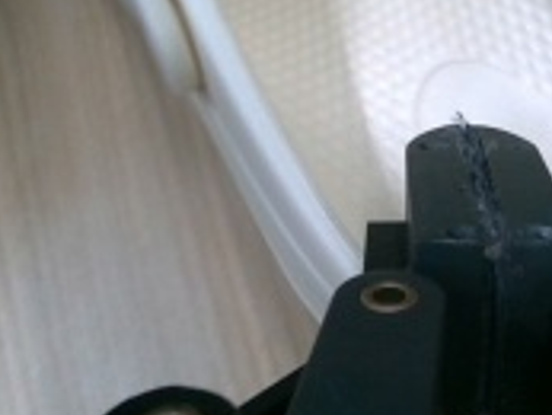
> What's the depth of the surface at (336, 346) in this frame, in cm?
6.6 cm.
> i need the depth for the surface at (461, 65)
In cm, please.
14.8 cm.
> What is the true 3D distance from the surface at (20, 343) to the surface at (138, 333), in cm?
2.7 cm.
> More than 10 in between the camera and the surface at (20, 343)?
No.
